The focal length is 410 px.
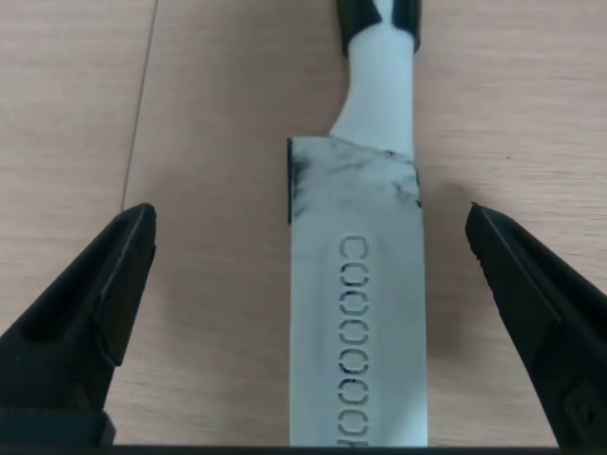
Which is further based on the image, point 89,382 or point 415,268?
point 415,268

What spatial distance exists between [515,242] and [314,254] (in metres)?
0.058

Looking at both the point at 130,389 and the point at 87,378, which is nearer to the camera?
the point at 87,378

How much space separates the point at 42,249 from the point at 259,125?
100 mm

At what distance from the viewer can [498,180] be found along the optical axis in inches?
6.18

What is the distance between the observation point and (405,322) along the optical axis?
131mm

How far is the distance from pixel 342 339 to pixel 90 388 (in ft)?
0.241

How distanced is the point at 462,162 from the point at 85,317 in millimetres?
137

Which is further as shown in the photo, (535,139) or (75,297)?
(535,139)

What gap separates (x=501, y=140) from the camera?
0.161 m

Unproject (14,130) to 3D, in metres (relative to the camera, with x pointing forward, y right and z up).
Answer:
(0.172, -0.126, 0.042)

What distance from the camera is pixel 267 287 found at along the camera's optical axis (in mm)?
150

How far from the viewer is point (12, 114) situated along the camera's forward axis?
0.174 m

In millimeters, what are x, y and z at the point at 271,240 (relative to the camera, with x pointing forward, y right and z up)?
(154, -12, -5)

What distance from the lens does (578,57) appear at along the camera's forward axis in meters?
0.169

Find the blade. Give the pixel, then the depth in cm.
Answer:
(355, 291), 13.1 cm

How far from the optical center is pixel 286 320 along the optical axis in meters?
0.146

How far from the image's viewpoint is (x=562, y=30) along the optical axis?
173 millimetres
